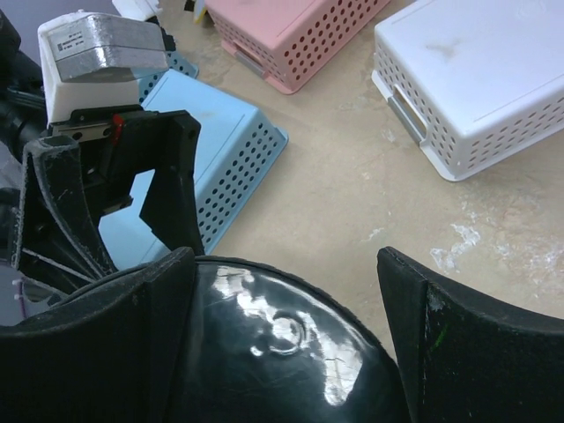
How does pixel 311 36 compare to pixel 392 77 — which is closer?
pixel 392 77

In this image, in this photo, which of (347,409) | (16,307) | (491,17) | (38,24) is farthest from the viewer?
(38,24)

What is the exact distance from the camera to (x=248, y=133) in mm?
438

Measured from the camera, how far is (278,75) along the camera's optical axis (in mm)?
517

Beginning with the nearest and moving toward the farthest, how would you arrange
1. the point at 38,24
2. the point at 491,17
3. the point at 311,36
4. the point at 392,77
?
the point at 491,17
the point at 392,77
the point at 311,36
the point at 38,24

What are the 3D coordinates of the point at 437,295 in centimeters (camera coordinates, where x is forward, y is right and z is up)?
(9.1, 4.0, -2.1)

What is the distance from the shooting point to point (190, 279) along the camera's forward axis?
0.14 metres

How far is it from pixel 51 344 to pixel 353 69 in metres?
0.53

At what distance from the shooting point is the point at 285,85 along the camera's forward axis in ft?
1.73

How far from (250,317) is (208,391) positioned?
29 millimetres

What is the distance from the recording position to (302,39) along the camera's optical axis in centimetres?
47.4

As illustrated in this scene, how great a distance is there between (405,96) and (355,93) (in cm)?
8.8

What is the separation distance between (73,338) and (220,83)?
584mm

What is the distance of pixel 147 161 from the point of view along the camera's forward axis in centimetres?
25.4

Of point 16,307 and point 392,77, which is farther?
point 16,307

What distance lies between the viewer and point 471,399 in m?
0.07

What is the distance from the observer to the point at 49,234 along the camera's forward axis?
0.20m

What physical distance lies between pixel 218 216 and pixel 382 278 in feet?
1.17

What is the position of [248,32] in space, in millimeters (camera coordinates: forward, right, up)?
(486, -55, 260)

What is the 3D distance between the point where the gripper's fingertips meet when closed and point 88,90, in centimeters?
13.9

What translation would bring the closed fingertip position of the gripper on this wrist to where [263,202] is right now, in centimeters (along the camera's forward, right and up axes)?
(33.6, -3.2, 3.5)

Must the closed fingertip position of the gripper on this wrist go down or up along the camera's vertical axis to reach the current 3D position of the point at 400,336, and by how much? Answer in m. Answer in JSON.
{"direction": "down", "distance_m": 0.026}

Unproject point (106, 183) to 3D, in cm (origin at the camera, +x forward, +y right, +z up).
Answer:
(23.2, -12.3, 2.2)

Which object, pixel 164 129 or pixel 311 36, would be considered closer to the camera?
pixel 164 129

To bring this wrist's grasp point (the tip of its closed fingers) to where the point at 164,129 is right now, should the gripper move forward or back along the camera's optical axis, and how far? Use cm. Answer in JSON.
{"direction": "forward", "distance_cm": 9.5}

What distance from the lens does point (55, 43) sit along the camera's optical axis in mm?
162

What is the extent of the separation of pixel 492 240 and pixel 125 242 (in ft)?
1.41
